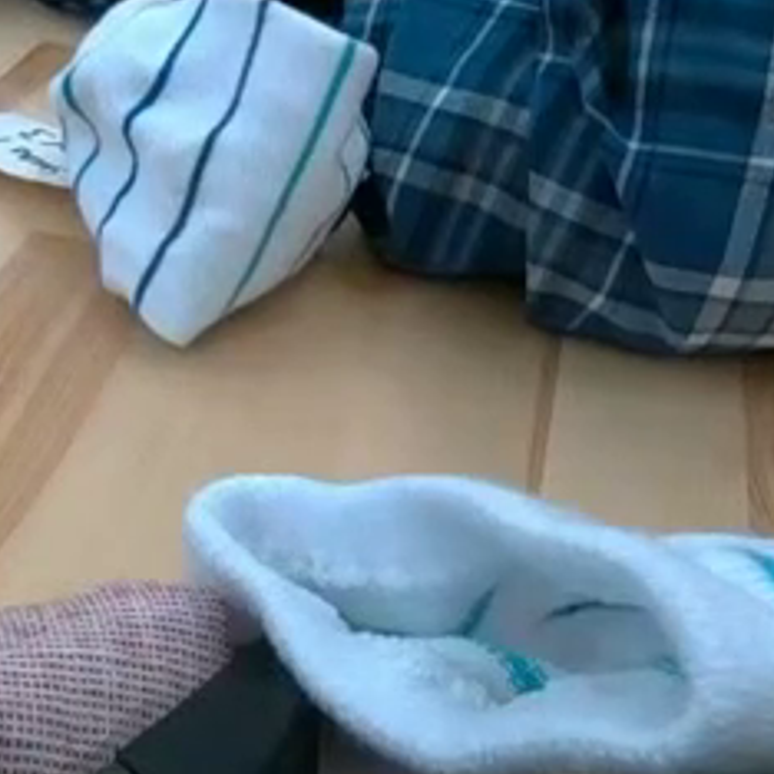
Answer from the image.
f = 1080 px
Range to the cloth at (213, 87)?
Answer:
About 23.7 centimetres
Could you tell me whether the cloth at (213, 87) would fit into a gap 10 centimetres wide? Return a boolean.
Answer:
True
